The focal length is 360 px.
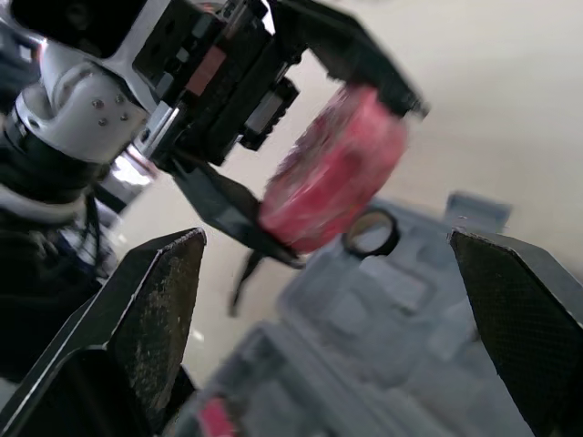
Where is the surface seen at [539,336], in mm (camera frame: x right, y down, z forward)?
(45, 21, 64)

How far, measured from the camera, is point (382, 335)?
8.44 inches

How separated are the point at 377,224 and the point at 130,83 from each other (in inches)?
7.12

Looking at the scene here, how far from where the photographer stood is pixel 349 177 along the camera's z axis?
0.104 m

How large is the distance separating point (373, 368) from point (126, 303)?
0.180 metres

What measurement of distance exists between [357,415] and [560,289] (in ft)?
0.517

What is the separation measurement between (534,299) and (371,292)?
0.570 ft

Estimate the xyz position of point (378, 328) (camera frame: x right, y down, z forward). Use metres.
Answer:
(0.054, 0.067, 0.218)

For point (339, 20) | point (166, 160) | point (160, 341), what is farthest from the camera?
point (166, 160)

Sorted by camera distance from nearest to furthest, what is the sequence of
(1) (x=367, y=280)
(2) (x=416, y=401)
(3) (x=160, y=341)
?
(3) (x=160, y=341) < (2) (x=416, y=401) < (1) (x=367, y=280)

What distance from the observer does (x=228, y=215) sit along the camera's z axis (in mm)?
127

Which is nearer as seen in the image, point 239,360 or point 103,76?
point 103,76

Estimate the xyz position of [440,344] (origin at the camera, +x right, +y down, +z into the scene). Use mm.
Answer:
(80, 67, 189)

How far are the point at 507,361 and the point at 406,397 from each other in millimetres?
126

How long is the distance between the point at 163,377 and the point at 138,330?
14mm

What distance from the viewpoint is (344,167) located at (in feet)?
0.336

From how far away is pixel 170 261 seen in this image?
76 mm

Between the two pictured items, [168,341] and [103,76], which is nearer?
[168,341]

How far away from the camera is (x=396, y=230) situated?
246 millimetres

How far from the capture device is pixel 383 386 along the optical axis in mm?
196

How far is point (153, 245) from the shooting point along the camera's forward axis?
77 mm

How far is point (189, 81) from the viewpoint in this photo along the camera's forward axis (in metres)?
0.138

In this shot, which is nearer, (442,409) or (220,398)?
(442,409)
